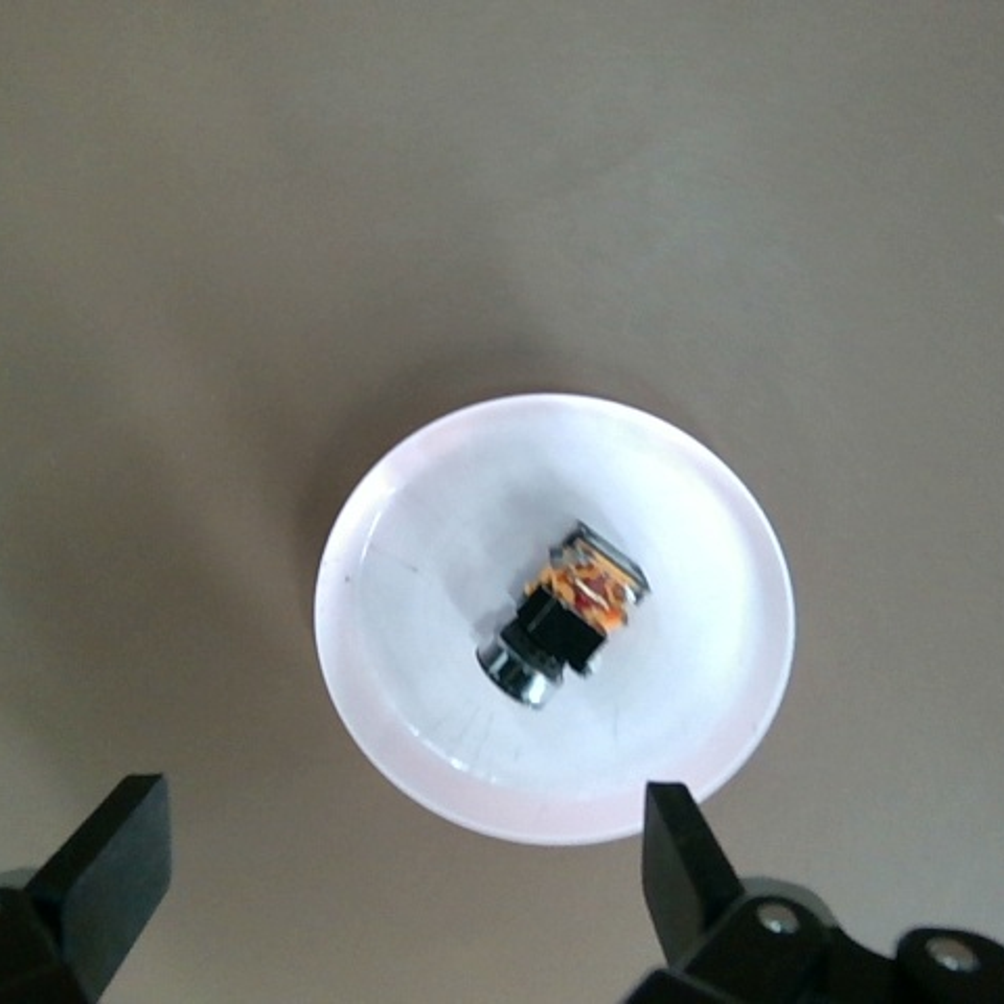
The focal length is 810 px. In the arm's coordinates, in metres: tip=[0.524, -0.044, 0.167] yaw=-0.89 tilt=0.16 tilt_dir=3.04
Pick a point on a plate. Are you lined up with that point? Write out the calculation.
Plate: pixel (436, 542)
Where the gripper would land: (482, 557)
Error right in the picture ~ -0.019 m
Error up in the picture ~ 0.007 m
Picture right, in the arm's axes = (cos(yaw), sin(yaw)) = (cos(-0.89), sin(-0.89)) = (0.629, -0.777)
Picture up, in the arm's axes = (-sin(yaw), cos(yaw)) = (0.777, 0.629)
Move = error right * picture right + error up * picture up = -0.019 * (0.629, -0.777) + 0.007 * (0.777, 0.629) = (-0.007, 0.019) m
Target = tip + move = (0.524, -0.044) + (-0.007, 0.019) = (0.517, -0.025) m
Distance to move = sqrt((-0.007)**2 + 0.019**2) = 0.02025 m
Lined up (within 0.02 m)? 0.02025 >= 0.02, so no
